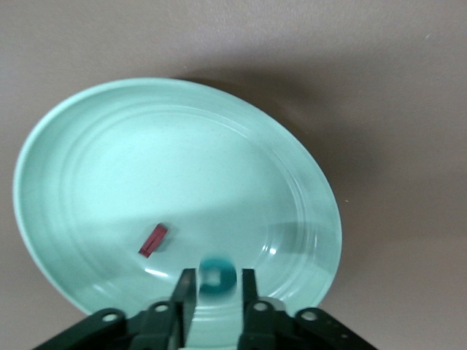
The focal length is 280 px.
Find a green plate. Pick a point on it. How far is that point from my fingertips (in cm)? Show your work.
Where the fingertips would meet: pixel (218, 285), depth ≈ 16.4 cm
Green plate: pixel (87, 146), depth ≈ 16.3 cm
Ahead = object depth - fingertip depth = 16.3 - 16.4 = -0.1 cm
Right of the fingertips ≈ -7.6 cm
Down from the fingertips ≈ -8.1 cm
Distance = √(ahead² + right² + down²) = √((-0.1)² + (-7.6)² + (-8.1)²) = 11.1 cm
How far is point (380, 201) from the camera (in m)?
0.17
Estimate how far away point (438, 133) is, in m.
0.15
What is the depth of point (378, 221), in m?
0.18
